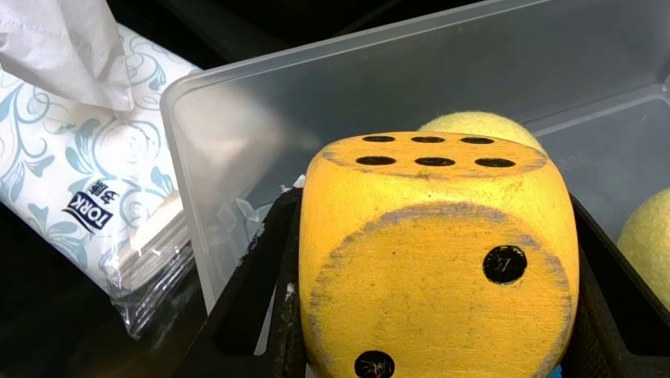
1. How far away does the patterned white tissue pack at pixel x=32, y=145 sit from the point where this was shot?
22 centimeters
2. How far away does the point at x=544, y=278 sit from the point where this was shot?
8 centimeters
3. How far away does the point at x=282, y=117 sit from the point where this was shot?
19 centimeters
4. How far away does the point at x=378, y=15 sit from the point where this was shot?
29 centimeters
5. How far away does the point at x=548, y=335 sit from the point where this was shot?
9 centimeters
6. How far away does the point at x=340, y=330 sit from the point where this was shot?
9 centimeters
